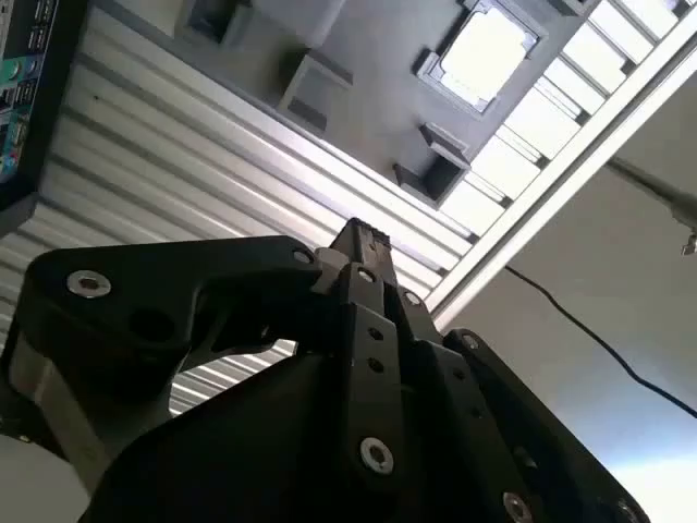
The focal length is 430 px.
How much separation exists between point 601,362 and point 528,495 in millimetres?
1634

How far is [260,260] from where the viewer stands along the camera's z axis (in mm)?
99

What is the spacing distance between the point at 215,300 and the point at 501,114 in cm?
27.5

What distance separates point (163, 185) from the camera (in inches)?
13.08

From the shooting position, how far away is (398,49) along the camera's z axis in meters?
0.28

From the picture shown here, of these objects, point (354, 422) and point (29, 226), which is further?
point (29, 226)

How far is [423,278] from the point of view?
0.38 meters

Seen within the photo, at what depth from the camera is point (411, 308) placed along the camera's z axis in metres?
0.12

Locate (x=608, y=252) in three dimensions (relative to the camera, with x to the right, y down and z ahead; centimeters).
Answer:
(72.8, -2.4, 119.3)

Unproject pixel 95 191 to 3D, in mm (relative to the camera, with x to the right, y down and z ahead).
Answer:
(-196, -54, 333)

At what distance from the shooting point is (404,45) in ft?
0.91

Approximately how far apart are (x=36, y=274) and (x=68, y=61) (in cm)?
26.9

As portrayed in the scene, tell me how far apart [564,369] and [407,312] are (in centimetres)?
155.5

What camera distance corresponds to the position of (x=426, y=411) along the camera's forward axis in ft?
0.28

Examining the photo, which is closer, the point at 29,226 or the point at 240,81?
the point at 240,81

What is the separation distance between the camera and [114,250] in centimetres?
8.1

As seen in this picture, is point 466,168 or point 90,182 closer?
point 466,168
